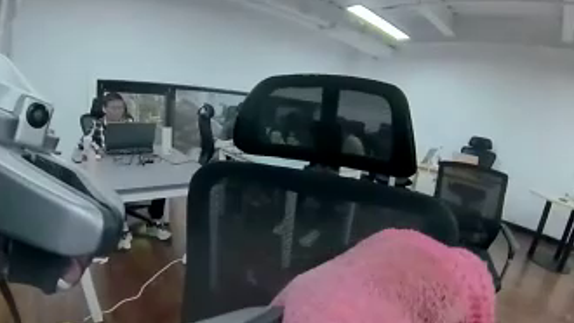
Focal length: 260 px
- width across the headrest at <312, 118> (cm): 16
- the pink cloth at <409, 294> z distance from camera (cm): 9
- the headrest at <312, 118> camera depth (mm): 457
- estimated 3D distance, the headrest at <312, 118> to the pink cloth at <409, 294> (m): 0.40
